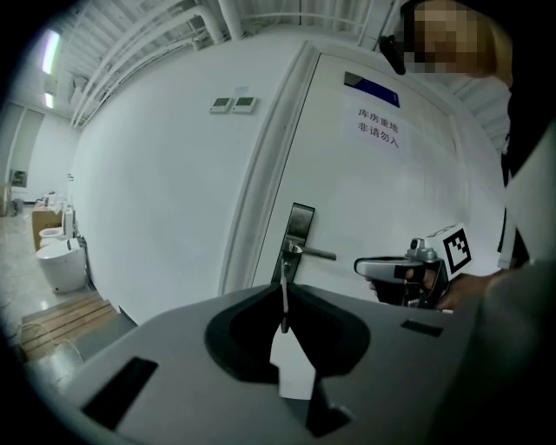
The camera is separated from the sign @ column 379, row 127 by 38.0 centimetres.
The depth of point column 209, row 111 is 43.4 centimetres.
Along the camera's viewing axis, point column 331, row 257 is 34.3 centimetres out.
